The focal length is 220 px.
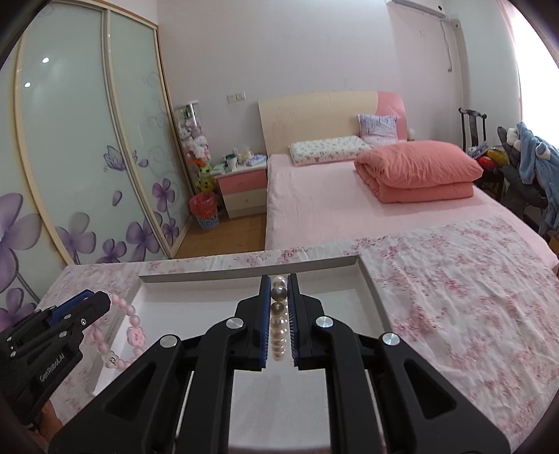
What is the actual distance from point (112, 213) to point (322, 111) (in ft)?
6.27

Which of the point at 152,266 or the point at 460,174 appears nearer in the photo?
the point at 152,266

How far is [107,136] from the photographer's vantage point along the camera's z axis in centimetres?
97.1

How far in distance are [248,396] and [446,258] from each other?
0.32m

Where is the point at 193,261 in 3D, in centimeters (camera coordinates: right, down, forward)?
(-15.0, 6.1, 35.2)

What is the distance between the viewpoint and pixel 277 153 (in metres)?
2.00

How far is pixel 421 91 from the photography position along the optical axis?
166.2 centimetres

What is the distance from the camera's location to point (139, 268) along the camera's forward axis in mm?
360

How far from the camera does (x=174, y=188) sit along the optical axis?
1.84 metres

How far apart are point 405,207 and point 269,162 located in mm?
1253

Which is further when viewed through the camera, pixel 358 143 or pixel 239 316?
pixel 358 143

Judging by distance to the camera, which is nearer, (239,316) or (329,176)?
(239,316)

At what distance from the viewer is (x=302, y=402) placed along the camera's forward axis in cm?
14.5

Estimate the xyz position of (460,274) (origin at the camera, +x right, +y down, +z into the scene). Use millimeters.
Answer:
(257, 68, 220)

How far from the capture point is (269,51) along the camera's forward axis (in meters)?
1.53

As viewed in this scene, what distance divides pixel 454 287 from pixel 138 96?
2068 mm

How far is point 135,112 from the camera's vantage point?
1219 mm

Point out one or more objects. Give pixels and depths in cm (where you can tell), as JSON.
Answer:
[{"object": "white pearl bracelet", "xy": [278, 331]}, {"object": "tray", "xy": [244, 270], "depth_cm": 27.1}]
